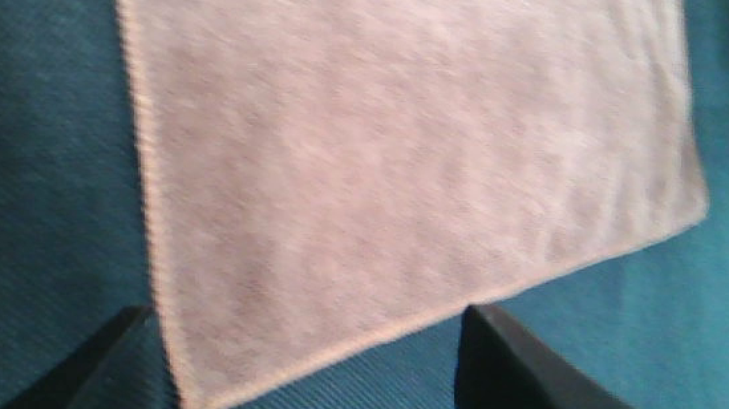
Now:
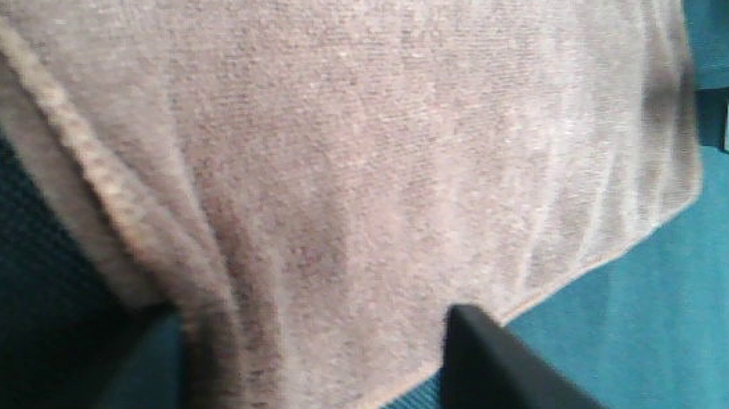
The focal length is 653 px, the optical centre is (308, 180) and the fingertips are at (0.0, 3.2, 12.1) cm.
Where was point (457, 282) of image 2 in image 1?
[485, 244]
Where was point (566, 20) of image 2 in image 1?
[574, 54]
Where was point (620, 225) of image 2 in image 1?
[633, 225]
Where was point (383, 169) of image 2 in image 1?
[426, 150]
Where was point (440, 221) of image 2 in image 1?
[470, 195]
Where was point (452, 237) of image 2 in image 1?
[480, 209]
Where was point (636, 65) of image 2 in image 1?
[641, 95]
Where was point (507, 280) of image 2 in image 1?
[529, 251]
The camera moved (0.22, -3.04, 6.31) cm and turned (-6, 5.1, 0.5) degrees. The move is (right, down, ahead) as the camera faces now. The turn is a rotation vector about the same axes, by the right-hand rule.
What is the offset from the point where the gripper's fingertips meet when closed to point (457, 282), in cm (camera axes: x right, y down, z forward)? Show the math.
Match in image 1: (485, 244)
Lens distortion: small
Corrected for the turn = (485, 244) rotated by (6, -5.1, -0.5) degrees = (423, 174)
Parallax in y = 174 - 282 = -108 px
Pixels from centre = 174 - 180 = -6 px
Depth = (focal length · move down - pixels from centre · move ahead) / parallax = (653 · (-3.04) - (-6) · 6.31) / (-108) = (-1985.12 - (-37.86)) / (-108) = -1947.26 / (-108) = 18.0 cm
Right of the camera = (x - centre x) · depth / focal length = (457 - 308) · 18.0 / 653 = 4.1 cm
Down from the camera = (y - centre y) · depth / focal length = (282 - 180) · 18.0 / 653 = 2.8 cm
From the fingertips = (right, down, depth) - fingertips = (4.1, 2.8, 18.0) - (0.0, 3.2, 12.1) = (4.1, -0.4, 5.9) cm
Is that point where the fingertips would close? no
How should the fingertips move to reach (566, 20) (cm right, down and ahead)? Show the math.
Match in image 1: (574, 54)
Lens distortion: small
Corrected for the turn = (574, 54) rotated by (6, -5.1, -0.5) degrees = (513, -16)
Parallax in x = 513 - 566 = -53 px
Pixels from centre = 513 - 308 = 205 px
Depth = (focal length · move right - pixels from centre · move ahead) / parallax = (653 · 0.22 - 205 · 6.31) / (-53) = (143.66 - 1293.55) / (-53) = -1149.89 / (-53) = 21.7 cm
Right of the camera = (x - centre x) · depth / focal length = (566 - 308) · 21.7 / 653 = 8.6 cm
Down from the camera = (y - centre y) · depth / focal length = (20 - 180) · 21.7 / 653 = -5.3 cm
From the fingertips = (right, down, depth) - fingertips = (8.6, -5.3, 21.7) - (0.0, 3.2, 12.1) = (8.6, -8.5, 9.6) cm
Is that point where the fingertips would close? no
